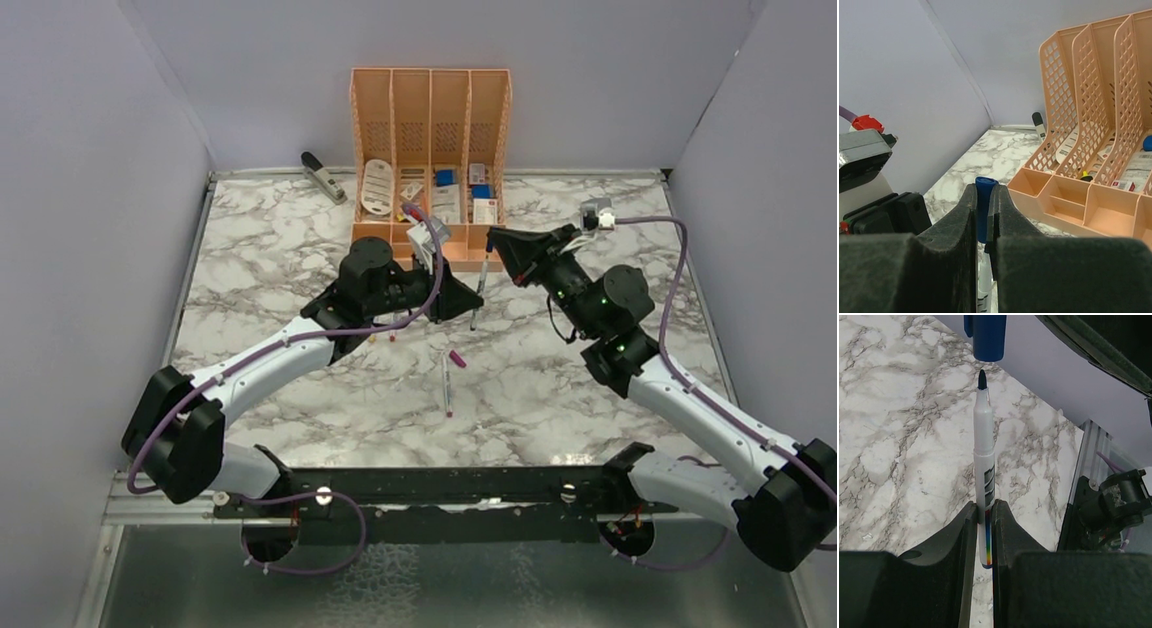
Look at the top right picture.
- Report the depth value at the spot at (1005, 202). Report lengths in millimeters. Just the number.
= 112
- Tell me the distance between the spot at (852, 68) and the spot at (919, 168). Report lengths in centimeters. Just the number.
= 33.5
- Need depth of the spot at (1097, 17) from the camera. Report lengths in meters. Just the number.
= 0.507
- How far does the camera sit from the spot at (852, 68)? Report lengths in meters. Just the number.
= 0.657
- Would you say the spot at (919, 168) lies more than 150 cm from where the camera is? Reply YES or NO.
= NO
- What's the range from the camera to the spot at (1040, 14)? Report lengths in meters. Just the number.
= 0.576
